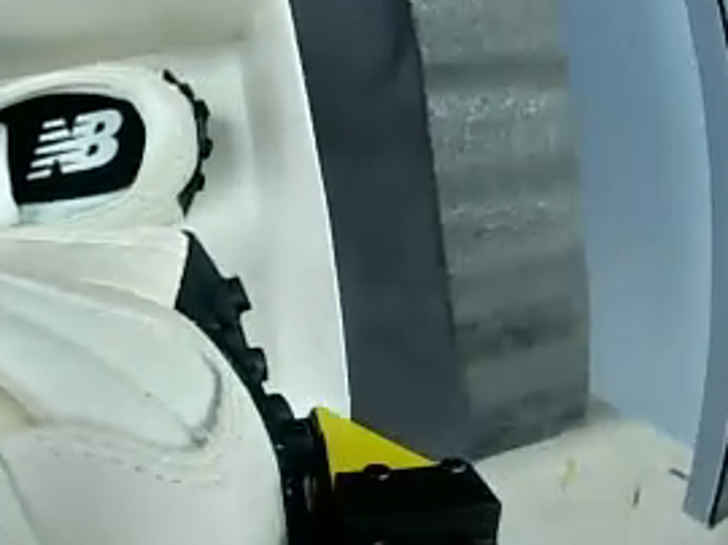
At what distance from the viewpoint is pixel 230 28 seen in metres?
0.288

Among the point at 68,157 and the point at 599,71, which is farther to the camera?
the point at 599,71

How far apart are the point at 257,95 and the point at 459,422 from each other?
0.268 m

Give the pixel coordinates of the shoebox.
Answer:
(270,74)

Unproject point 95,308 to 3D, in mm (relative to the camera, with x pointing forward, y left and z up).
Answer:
(86, 43, -7)

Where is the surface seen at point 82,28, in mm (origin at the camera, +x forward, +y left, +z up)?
(232, 134, 117)

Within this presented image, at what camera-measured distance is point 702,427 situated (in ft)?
1.935

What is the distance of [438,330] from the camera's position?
1.283 feet

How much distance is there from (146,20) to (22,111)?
8.7cm

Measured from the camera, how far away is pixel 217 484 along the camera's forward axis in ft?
0.250

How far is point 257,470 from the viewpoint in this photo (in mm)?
87

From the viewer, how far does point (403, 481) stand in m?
0.094

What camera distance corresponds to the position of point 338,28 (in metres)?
0.340

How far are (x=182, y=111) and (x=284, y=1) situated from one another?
71 millimetres

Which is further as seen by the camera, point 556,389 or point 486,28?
point 556,389

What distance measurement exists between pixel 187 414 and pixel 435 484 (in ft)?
0.142

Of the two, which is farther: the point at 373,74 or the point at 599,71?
the point at 599,71

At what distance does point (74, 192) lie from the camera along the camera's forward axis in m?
0.271
